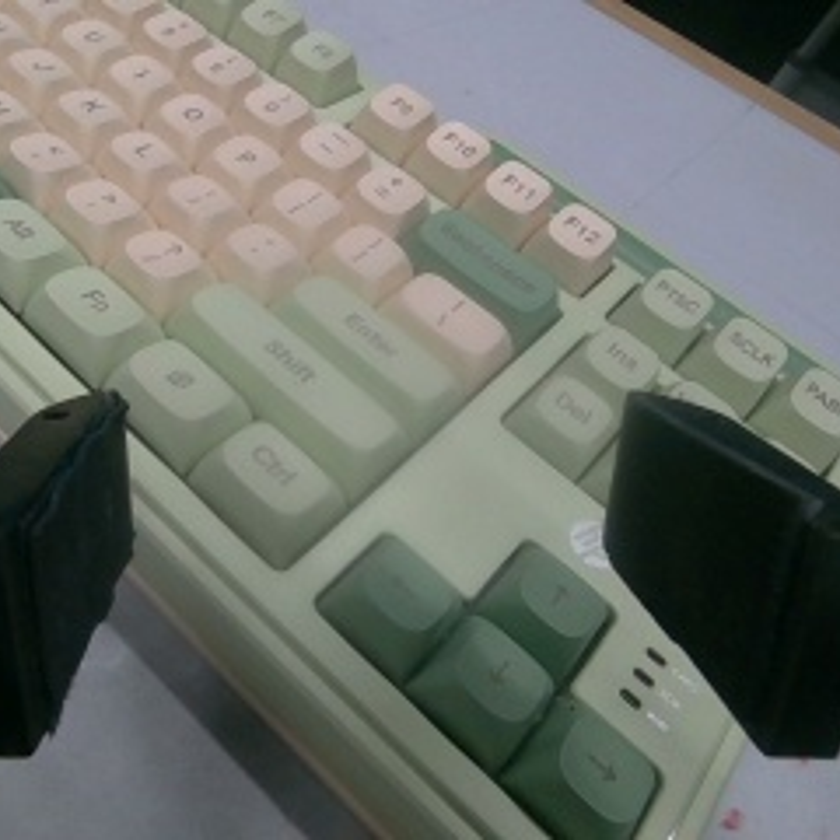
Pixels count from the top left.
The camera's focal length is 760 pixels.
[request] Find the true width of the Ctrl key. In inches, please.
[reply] I'd put it at 0.9 in.
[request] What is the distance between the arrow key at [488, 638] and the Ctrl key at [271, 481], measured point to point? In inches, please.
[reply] 1.7 in
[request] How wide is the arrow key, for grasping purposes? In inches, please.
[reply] Just about 0.6 in.
